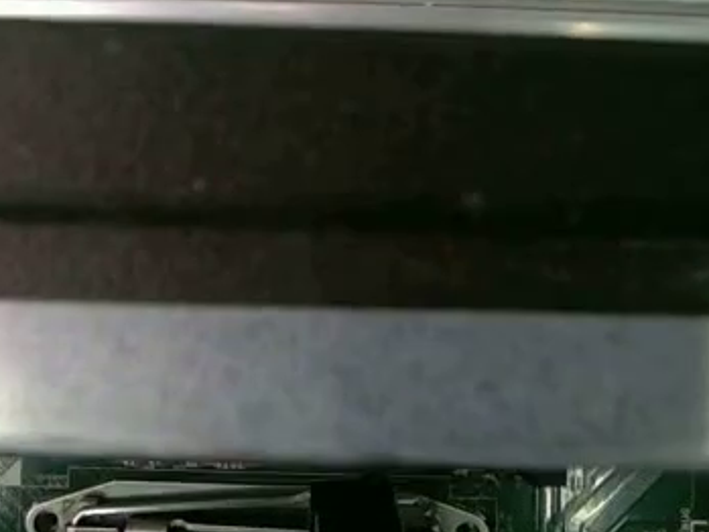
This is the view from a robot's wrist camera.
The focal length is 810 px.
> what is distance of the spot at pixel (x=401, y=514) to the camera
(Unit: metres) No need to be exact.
0.18
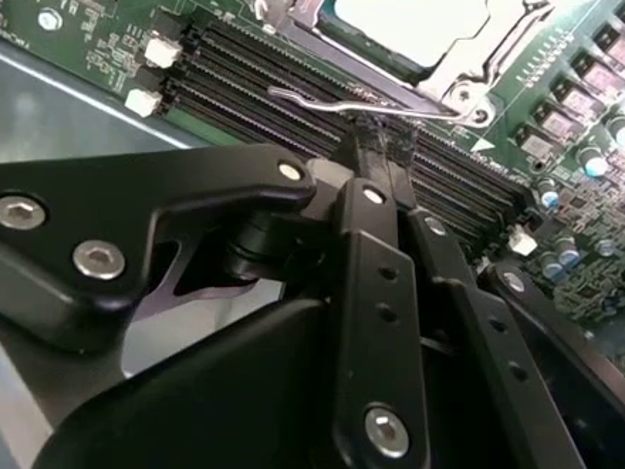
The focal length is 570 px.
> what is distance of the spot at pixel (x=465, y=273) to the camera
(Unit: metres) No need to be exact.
0.11
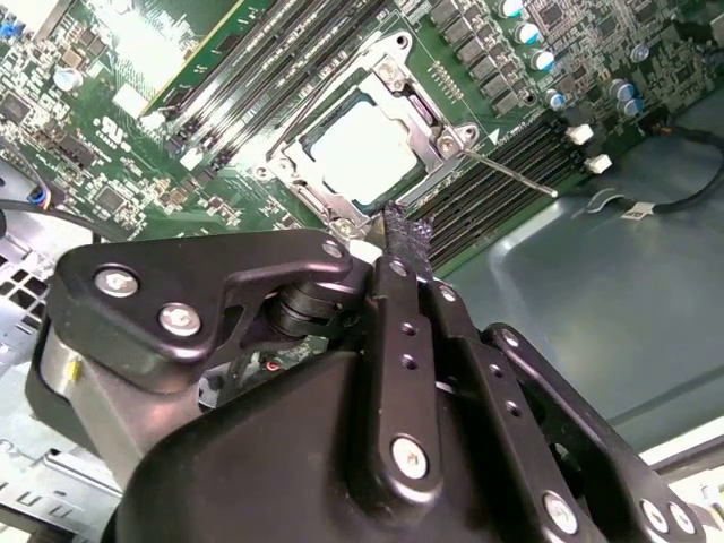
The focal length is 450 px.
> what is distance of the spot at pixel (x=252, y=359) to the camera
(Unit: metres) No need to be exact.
0.33
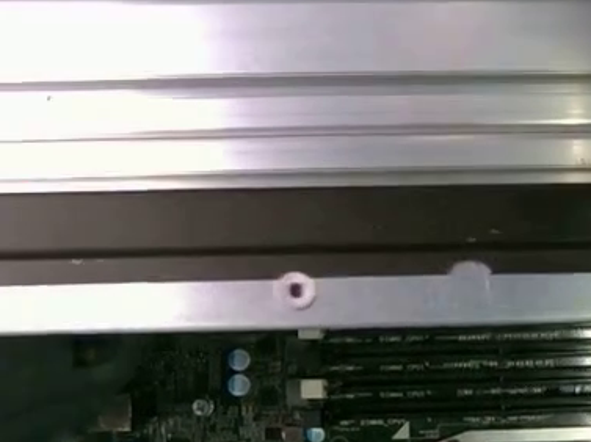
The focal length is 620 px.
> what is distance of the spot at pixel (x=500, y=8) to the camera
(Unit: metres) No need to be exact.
0.26
